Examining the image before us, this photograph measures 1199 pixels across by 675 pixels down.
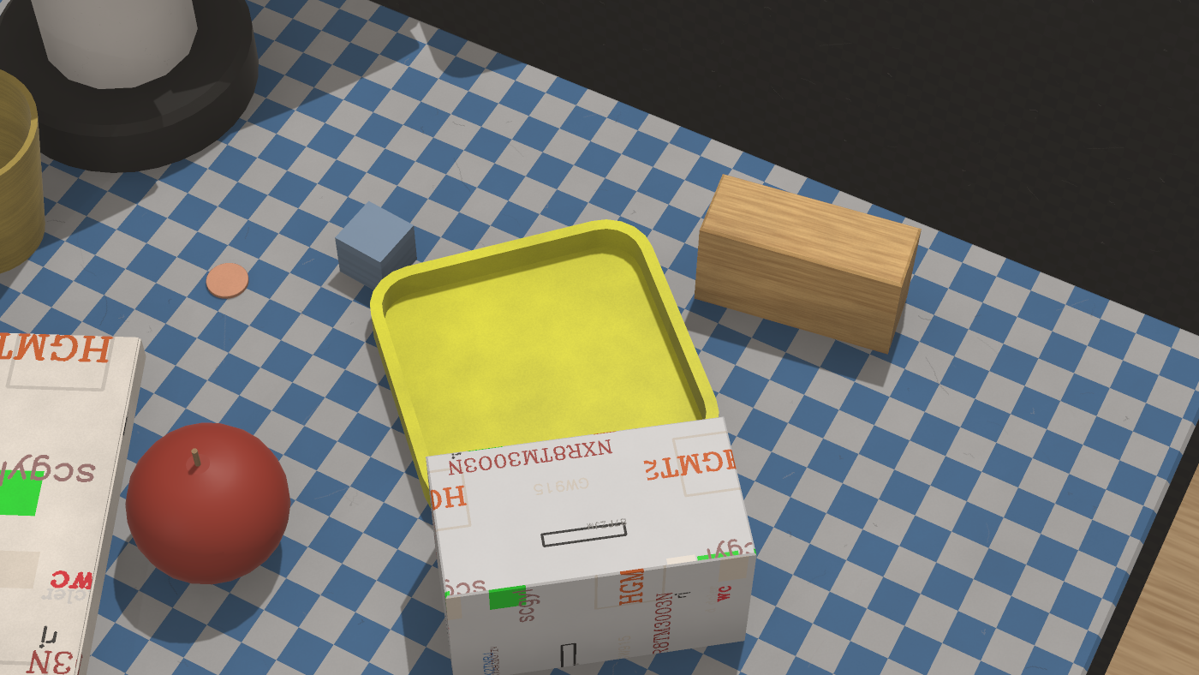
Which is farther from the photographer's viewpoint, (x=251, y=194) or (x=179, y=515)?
(x=251, y=194)

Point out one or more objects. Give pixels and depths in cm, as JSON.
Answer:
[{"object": "block", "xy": [805, 263], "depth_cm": 97.6}]

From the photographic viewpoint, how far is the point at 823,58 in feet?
4.51

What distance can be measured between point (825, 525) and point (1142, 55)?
16.92 inches

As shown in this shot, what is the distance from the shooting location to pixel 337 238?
1.01 metres

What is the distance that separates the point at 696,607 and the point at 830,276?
0.17 meters

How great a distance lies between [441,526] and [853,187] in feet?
2.15

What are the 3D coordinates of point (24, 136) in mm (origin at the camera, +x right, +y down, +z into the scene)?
(-270, -94, 1020)

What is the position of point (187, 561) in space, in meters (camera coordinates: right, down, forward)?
(-0.170, 0.093, 0.898)

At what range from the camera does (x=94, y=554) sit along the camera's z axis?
928 mm

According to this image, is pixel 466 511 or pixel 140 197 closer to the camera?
pixel 466 511

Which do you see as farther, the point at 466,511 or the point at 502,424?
the point at 502,424

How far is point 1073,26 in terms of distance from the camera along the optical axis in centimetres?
125.1

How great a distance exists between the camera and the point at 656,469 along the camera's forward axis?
0.89 m

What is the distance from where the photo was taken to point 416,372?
1.00 metres

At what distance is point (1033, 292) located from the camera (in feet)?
3.39

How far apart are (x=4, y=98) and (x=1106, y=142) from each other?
653mm

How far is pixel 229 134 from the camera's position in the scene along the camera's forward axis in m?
1.08
